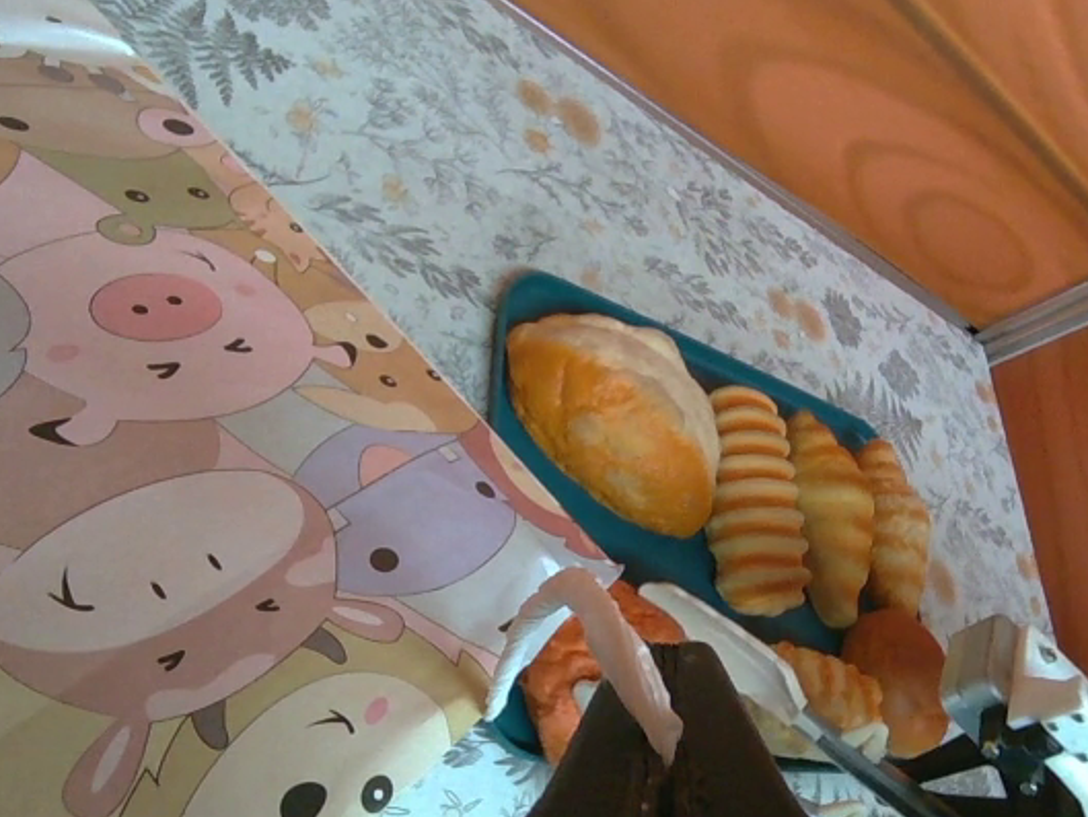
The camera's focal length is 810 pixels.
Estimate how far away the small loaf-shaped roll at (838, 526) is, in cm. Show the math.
Real span ≈ 13.7 cm
Opposite edges: (825, 426), (851, 624)
Apparent span = √((851 - 825)² + (624 - 426)²) = 200 px
Distance from the camera = focal length × real span / apparent span = 810 × 13.7 / 200 = 55.5 cm
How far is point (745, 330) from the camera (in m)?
0.627
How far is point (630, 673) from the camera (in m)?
0.079
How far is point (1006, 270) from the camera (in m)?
0.916
